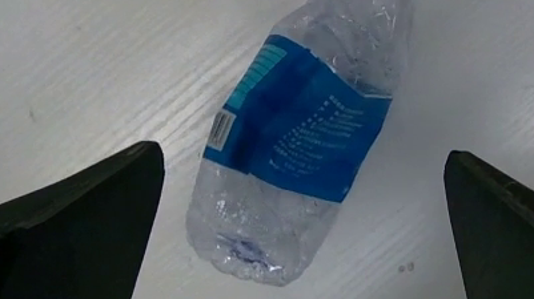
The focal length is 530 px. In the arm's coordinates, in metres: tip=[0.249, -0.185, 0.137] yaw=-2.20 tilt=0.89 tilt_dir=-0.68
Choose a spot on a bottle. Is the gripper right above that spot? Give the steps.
Bottle: pixel (293, 133)
Going straight down, the gripper lands at: (296, 137)
Error right in the image ≈ -0.001 m
Error up in the image ≈ 0.002 m
Image right, in the arm's axes = (cos(yaw), sin(yaw)) = (cos(-2.20), sin(-2.20)) = (-0.589, -0.808)
Image up, in the arm's axes = (-sin(yaw), cos(yaw)) = (0.808, -0.589)
Move = error right · image right + error up · image up = -0.001 · (-0.589, -0.808) + 0.002 · (0.808, -0.589) = (0.002, 0.000) m
Goal = tip + move = (0.249, -0.185) + (0.002, 0.000) = (0.251, -0.185) m
Distance to move = √(0.002² + 0.000²) = 0.002 m
Lined up (within 0.02 m)? 0.002 < 0.02, so yes
